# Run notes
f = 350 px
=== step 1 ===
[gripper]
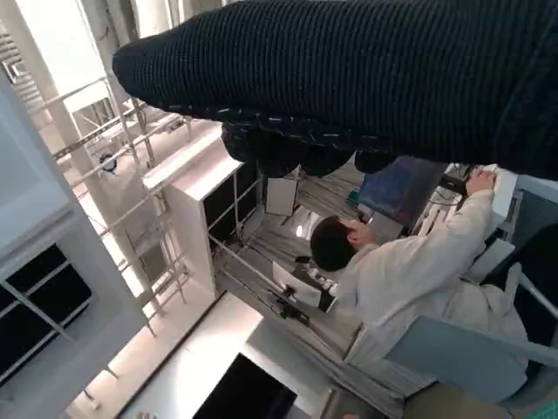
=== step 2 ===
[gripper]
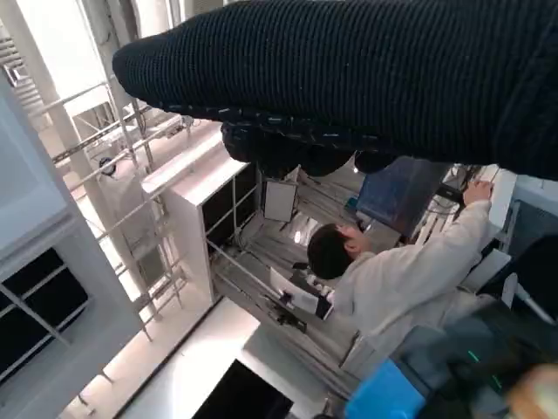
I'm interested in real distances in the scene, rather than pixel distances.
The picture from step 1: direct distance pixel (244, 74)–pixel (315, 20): 1.7 cm.
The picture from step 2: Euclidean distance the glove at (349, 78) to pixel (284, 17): 1.8 cm.
